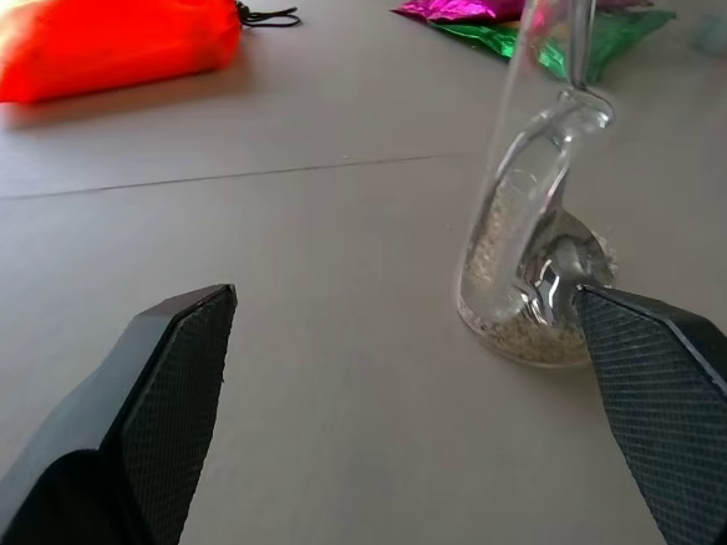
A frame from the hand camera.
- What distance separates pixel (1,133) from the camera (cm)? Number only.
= 25.7
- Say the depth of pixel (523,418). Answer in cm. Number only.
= 14.6
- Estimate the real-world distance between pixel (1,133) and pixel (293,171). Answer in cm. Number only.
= 16.2
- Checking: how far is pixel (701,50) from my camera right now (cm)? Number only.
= 46.5
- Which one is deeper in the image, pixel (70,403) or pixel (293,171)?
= pixel (293,171)
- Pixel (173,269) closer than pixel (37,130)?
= yes
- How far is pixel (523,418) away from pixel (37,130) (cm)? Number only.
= 28.1
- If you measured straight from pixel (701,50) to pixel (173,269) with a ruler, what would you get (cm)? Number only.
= 53.1
